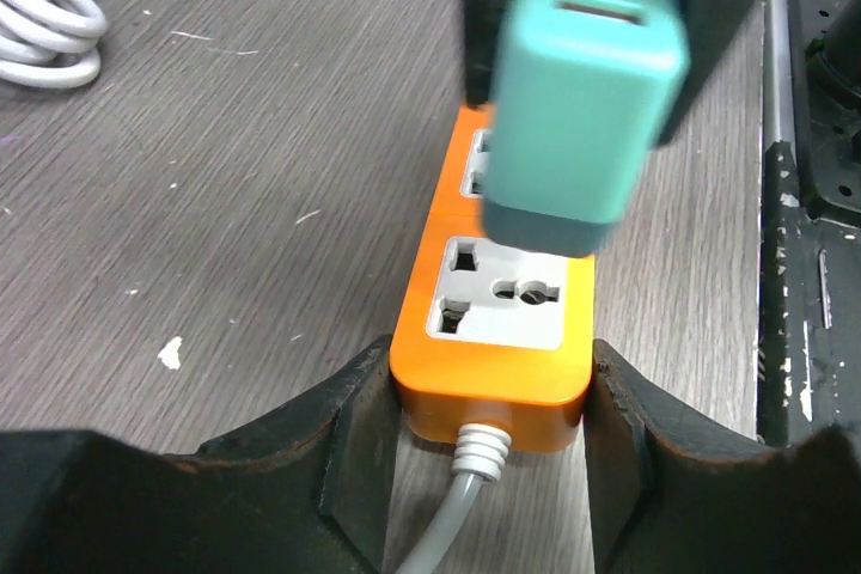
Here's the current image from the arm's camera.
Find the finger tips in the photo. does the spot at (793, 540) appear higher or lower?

lower

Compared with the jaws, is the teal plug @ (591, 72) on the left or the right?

right

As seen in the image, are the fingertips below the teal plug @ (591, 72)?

yes

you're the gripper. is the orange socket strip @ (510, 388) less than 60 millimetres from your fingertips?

yes

